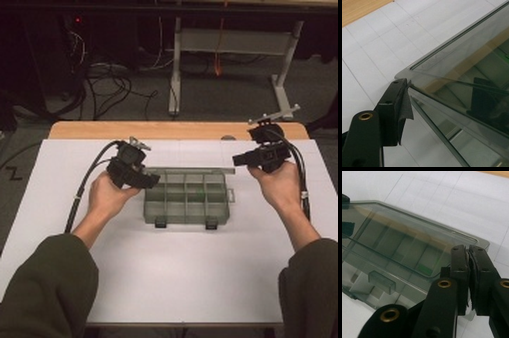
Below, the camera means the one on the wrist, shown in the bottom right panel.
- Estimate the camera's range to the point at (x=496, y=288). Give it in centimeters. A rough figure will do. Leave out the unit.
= 7
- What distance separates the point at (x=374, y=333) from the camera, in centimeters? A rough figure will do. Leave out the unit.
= 5
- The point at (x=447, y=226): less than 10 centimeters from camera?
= No
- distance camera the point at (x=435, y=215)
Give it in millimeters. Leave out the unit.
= 287
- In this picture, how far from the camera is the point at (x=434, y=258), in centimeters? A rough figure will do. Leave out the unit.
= 25
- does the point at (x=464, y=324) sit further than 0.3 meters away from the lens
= No
